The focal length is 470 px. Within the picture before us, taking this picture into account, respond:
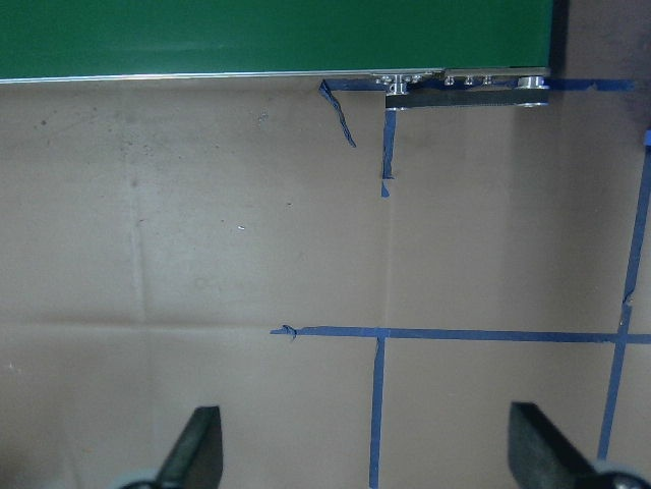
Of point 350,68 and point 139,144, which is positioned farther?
point 139,144

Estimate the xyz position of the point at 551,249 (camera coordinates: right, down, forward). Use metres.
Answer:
(0.216, 0.004, 0.456)

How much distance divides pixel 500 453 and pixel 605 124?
13.71 inches

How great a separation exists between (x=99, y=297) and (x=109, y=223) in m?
0.081

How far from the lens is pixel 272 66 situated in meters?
0.364

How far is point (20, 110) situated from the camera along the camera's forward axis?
45.0 cm

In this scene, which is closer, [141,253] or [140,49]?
[140,49]

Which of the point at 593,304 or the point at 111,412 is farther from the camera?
the point at 111,412

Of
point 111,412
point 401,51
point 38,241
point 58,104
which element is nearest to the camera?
point 401,51

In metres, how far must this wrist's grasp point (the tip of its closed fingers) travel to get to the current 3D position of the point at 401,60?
0.283

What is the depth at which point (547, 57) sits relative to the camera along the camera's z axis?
13.91 inches

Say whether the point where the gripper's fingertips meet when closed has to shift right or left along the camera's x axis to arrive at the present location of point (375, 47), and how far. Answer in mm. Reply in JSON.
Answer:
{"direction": "right", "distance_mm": 25}

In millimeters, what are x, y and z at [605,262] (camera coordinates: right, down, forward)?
(269, 17, 456)

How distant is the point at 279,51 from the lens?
36.1 centimetres

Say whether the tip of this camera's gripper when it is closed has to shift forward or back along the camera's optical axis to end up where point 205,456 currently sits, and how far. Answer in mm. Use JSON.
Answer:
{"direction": "back", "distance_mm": 31}

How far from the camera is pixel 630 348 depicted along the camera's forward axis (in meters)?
0.474

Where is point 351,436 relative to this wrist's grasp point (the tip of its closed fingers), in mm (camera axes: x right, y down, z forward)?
(14, 149, 350)

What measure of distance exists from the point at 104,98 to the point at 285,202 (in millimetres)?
195

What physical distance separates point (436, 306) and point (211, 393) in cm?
25.6

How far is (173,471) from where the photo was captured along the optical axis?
111 mm

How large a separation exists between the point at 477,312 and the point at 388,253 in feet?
0.356

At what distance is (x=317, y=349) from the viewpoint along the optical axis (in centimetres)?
49.1

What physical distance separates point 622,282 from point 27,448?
0.662 meters

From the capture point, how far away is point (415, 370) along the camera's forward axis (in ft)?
1.608

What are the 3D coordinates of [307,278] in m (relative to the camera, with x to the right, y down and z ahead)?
(-0.020, 0.034, 0.475)

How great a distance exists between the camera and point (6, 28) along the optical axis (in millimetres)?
368

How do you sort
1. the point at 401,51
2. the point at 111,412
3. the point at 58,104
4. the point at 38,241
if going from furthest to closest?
the point at 111,412 → the point at 38,241 → the point at 58,104 → the point at 401,51
